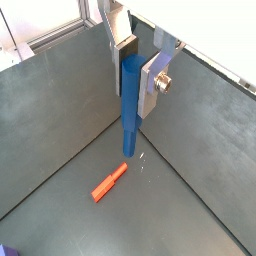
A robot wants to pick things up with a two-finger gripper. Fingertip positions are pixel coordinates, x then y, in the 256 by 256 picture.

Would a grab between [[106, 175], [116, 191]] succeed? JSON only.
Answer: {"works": true}

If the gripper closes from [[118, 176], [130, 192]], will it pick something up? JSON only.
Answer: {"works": false, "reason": "finger_hits_object"}

